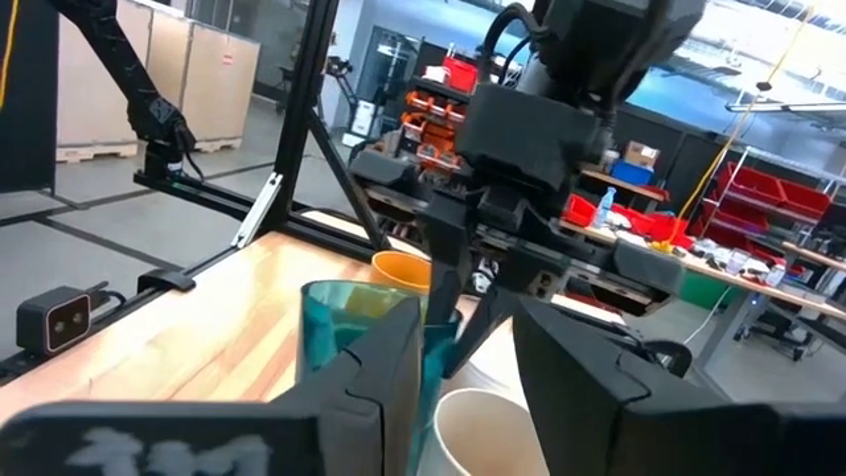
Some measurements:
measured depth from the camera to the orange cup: 46.2 cm
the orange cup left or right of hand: left
